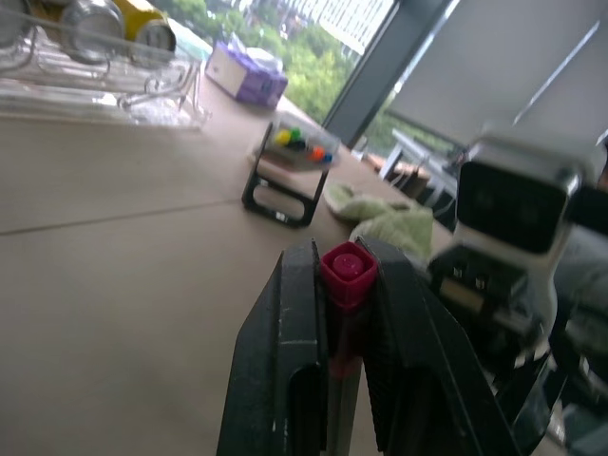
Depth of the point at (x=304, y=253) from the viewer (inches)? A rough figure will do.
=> 3 in
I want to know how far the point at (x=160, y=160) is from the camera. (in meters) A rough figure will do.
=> 0.37 m
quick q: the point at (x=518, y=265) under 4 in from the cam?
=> no
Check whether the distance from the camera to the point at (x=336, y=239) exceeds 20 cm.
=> yes
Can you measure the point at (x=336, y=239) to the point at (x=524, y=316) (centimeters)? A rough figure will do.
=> 28 cm
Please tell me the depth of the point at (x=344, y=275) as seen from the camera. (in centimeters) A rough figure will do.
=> 8 cm
